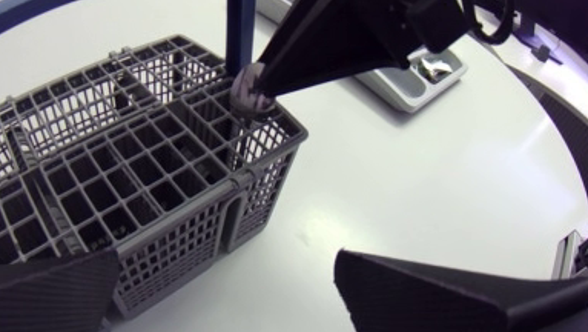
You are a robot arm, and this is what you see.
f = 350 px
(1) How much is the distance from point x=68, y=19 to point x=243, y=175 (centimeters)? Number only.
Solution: 50.7
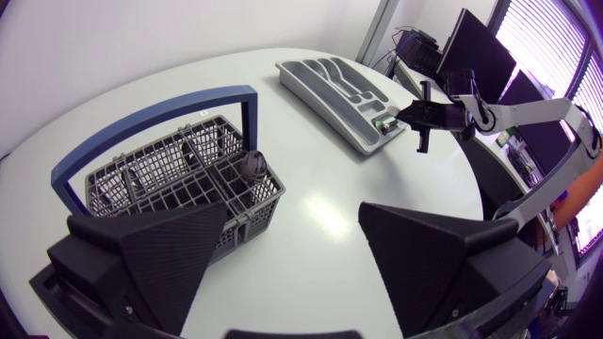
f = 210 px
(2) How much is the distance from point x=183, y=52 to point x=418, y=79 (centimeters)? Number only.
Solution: 119.6
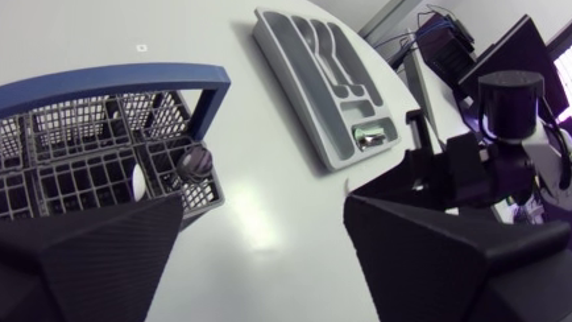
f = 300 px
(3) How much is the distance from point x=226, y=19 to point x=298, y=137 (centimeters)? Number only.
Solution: 30.0
